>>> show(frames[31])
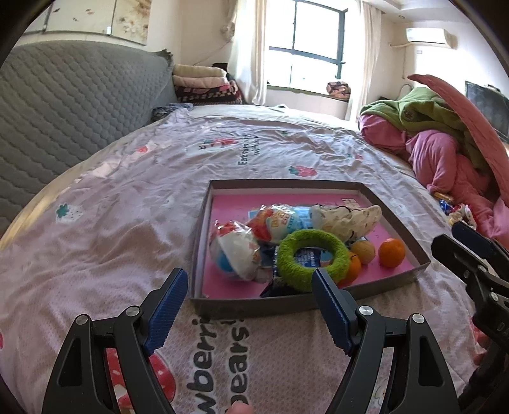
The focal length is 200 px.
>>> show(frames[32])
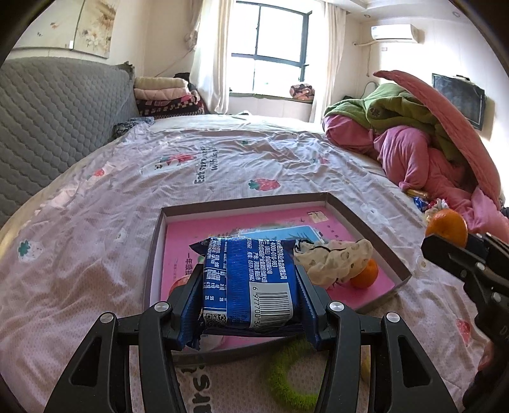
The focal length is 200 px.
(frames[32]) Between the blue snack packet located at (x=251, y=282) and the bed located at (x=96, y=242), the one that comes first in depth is the blue snack packet.
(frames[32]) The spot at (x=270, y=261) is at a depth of 10.7 centimetres.
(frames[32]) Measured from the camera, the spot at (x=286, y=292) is 9.5 centimetres away.
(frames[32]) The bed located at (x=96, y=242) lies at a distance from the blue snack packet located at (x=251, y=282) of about 27.3 centimetres.
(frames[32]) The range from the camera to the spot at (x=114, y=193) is 34.5 centimetres.
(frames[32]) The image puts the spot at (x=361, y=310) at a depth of 15.8 centimetres.
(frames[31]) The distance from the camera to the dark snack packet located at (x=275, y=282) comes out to 17.5 centimetres.
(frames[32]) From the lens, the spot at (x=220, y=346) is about 15.0 centimetres away.
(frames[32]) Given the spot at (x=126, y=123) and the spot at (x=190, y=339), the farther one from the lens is the spot at (x=126, y=123).
